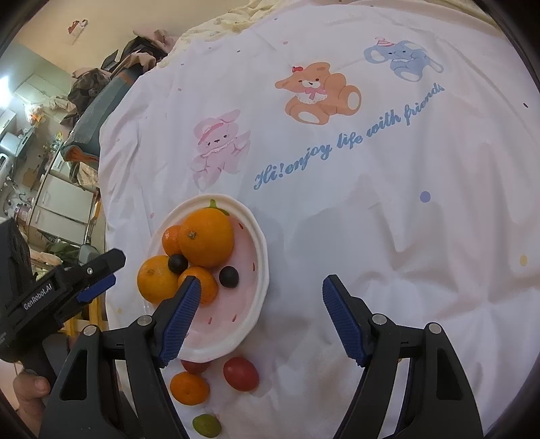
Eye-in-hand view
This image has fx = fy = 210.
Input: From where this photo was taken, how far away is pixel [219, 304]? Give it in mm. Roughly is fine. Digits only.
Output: 215
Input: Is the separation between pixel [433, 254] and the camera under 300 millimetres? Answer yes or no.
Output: yes
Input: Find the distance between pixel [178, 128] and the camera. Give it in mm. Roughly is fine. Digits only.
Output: 355
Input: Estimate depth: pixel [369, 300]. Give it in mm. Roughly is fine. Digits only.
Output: 145
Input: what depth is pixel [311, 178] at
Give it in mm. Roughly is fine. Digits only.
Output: 201
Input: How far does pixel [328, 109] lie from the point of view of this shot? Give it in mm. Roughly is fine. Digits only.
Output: 217
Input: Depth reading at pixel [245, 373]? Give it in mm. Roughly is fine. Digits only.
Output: 157
